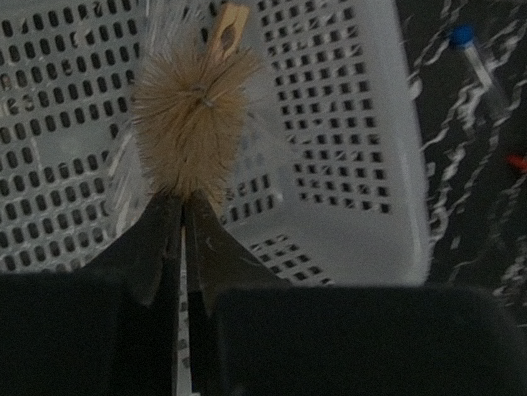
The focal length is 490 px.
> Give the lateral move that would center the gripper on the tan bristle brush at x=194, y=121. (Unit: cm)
right by 0.2 cm
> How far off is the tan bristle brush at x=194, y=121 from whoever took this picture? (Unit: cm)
approx. 14.2 cm
